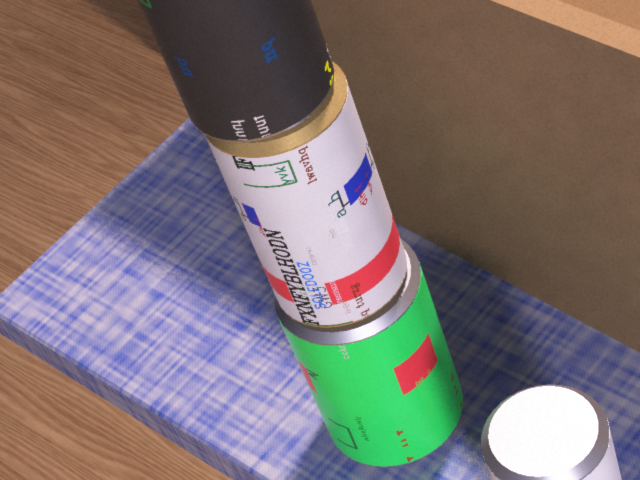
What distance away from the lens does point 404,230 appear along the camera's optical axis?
0.933m

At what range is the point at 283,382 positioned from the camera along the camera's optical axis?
877 mm

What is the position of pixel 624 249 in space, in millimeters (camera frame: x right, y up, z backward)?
(148, -5, -766)

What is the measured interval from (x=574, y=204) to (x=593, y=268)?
46mm

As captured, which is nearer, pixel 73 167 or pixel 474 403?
pixel 474 403

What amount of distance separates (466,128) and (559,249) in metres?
0.080

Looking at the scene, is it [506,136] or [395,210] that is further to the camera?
[395,210]

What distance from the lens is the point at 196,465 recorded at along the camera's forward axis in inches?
81.61

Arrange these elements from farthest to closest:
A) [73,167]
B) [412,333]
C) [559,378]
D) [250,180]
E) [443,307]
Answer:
[73,167] > [443,307] > [559,378] > [412,333] > [250,180]

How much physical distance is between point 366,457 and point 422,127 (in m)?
0.176

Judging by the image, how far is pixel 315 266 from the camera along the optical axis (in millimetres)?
709

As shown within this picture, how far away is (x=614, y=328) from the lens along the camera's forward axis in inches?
32.59

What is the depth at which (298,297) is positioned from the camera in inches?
28.73

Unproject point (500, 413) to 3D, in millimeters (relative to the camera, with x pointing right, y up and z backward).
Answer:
(75, -72, -655)

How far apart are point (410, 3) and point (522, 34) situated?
0.241ft

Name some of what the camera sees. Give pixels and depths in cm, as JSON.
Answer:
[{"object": "can", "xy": [383, 377], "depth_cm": 76.2}]

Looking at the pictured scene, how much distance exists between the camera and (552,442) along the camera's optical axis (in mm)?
638

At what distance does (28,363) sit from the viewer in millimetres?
2286
